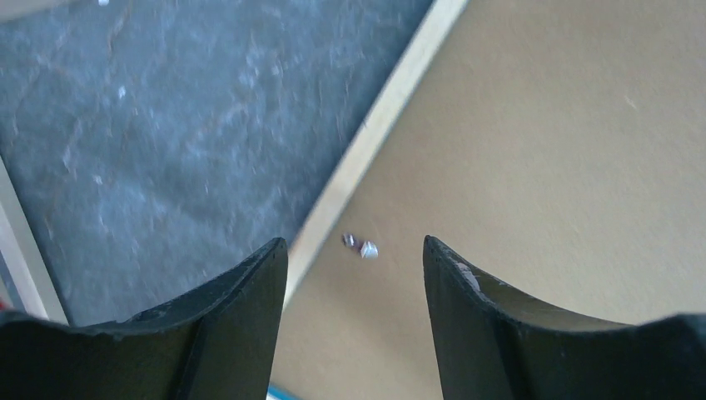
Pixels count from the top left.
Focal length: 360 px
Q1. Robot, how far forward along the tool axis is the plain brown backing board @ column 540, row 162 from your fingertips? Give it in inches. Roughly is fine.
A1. That'd be 3 in.

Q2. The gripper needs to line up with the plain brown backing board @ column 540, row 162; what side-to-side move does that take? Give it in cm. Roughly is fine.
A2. 11 cm to the right to line up with the plain brown backing board @ column 540, row 162.

